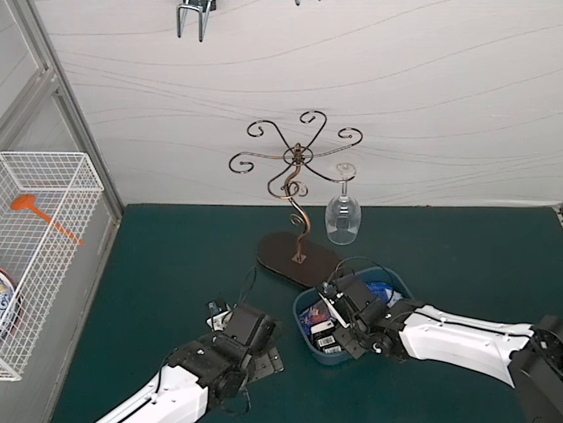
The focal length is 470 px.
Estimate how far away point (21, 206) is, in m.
0.79
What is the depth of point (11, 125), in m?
0.82
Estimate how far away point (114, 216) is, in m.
1.24
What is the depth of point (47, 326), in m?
0.66
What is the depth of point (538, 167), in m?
1.17
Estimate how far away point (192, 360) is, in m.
0.59
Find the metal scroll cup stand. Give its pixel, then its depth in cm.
(301, 257), 111.1 cm
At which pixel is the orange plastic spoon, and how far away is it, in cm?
(25, 201), 79.4 cm
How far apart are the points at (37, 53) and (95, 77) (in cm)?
10.5
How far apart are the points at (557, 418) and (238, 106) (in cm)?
86.8
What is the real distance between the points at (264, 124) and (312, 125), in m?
0.09
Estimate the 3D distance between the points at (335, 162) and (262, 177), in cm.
13.2
